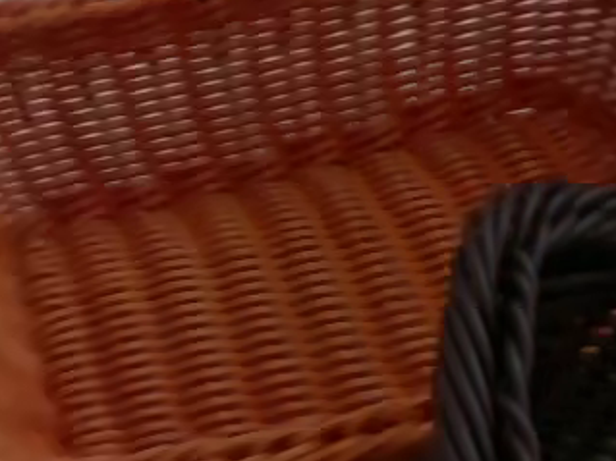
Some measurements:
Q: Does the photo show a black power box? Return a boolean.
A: false
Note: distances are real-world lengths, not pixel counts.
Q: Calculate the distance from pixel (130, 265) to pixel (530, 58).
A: 0.180 m
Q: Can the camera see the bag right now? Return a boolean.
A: false
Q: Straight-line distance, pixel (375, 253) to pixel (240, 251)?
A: 0.050 m
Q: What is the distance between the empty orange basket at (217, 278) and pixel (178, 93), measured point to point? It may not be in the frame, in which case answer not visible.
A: 0.076 m
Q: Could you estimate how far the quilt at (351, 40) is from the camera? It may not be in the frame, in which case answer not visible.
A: not visible
